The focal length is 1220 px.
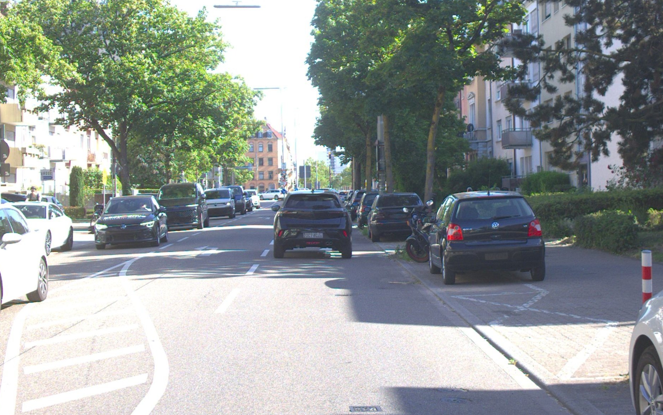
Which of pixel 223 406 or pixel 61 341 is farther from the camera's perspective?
pixel 61 341

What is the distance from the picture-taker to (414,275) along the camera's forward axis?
71.4 ft

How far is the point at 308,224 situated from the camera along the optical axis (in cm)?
2660

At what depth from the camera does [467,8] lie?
26.1 m

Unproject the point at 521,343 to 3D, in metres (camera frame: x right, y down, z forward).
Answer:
(1.88, 1.33, 12.07)

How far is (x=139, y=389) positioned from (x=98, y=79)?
4571 centimetres

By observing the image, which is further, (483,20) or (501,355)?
(483,20)

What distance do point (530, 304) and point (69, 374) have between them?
7484 millimetres

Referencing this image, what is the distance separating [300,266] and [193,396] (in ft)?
50.4

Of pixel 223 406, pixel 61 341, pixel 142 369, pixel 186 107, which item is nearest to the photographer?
pixel 223 406

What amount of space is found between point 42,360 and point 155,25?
4405 centimetres

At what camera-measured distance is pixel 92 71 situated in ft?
181

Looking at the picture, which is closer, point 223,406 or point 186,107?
point 223,406

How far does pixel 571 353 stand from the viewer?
11.4 m

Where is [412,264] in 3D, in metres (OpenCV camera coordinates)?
(1.65, 1.16, 24.86)

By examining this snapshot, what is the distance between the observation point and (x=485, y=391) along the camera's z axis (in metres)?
9.33

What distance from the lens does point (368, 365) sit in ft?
35.5

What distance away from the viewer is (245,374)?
33.4 feet

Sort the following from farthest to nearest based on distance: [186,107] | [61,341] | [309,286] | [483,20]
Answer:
1. [186,107]
2. [483,20]
3. [309,286]
4. [61,341]

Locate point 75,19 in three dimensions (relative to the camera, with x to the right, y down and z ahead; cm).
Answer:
(-1145, -833, 5445)

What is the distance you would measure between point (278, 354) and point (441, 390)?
2.35 m

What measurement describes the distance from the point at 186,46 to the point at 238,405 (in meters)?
46.4

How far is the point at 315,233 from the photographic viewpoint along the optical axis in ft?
86.9
